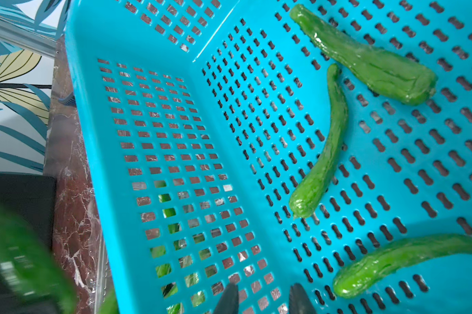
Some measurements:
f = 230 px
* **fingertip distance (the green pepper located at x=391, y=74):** 13.6 centimetres
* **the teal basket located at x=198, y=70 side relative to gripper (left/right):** left
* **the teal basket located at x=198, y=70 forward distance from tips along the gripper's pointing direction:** 20.5 centimetres
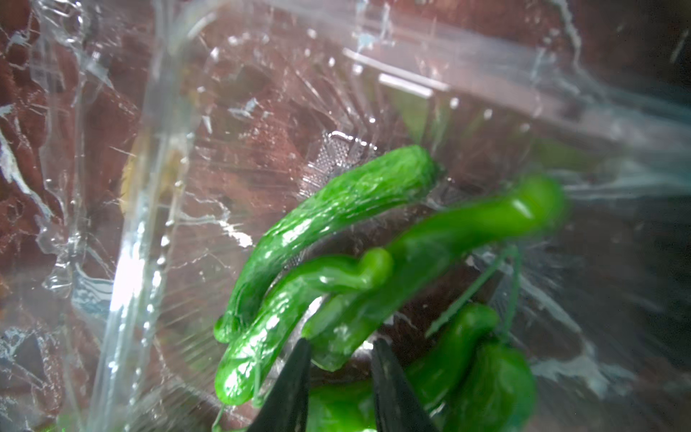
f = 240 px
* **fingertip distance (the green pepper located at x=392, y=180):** 6.5 centimetres
